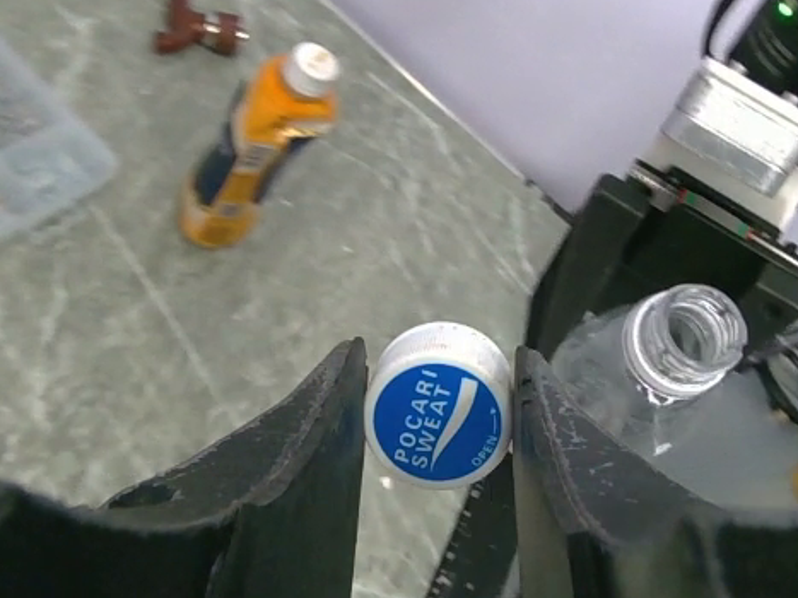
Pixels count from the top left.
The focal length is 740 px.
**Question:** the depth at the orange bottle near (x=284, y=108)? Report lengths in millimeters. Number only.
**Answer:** 478

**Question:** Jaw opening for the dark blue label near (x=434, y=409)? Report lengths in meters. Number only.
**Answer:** 0.023

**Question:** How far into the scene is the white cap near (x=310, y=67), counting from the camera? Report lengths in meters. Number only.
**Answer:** 0.465

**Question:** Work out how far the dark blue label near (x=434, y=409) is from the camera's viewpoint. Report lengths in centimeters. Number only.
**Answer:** 13.5

